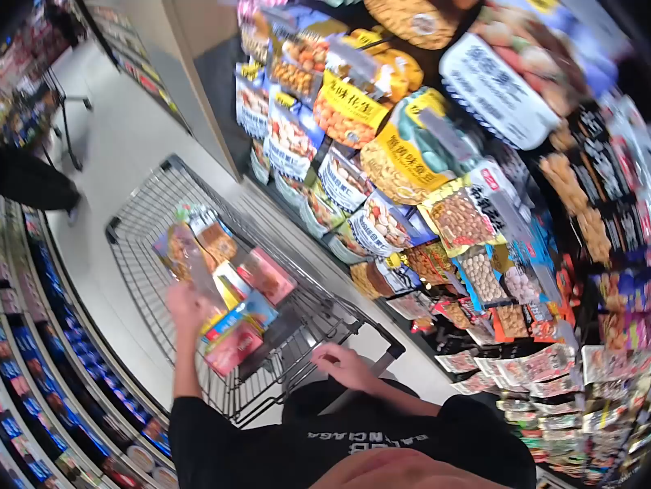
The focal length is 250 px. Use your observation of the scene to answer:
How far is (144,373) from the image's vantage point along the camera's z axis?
119.9cm

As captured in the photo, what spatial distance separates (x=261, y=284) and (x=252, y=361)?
29.5 cm

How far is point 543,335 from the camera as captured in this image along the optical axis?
0.412 meters

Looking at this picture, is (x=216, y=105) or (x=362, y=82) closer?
(x=362, y=82)

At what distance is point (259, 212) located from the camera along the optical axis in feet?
4.581

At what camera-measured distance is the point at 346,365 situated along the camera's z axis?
17.01 inches

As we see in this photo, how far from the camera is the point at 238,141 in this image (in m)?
1.113

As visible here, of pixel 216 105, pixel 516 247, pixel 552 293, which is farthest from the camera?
pixel 216 105

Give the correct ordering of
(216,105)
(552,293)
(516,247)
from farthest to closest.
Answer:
1. (216,105)
2. (516,247)
3. (552,293)

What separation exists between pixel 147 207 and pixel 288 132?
0.556 metres

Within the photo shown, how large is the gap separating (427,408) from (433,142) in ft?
1.609

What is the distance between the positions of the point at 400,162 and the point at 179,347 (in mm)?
574

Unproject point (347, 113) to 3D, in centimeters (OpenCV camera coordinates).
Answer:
(4.8, -27.5, 47.2)

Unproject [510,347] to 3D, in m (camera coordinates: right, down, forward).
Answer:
(0.562, 0.301, 0.554)

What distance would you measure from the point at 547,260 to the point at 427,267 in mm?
448

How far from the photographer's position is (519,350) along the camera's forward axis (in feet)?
1.706

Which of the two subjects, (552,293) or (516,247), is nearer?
(552,293)

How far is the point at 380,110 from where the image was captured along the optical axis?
0.434m

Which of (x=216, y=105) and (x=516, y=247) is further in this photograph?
(x=216, y=105)

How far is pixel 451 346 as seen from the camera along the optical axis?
1099 millimetres

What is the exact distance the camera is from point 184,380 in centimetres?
39.2

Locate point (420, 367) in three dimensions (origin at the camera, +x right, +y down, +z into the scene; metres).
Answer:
(0.813, 1.027, 1.826)

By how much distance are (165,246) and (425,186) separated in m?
0.896
